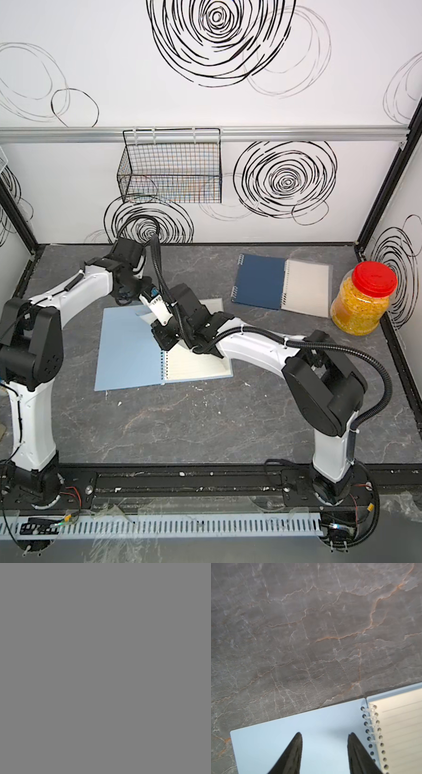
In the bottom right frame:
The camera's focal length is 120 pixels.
how much the gripper must go left-right, up-down and front-back for touching the cover at (267, 745) (centimeters)? No need to be exact.
Answer: That's 8 cm left, 7 cm down and 3 cm forward.
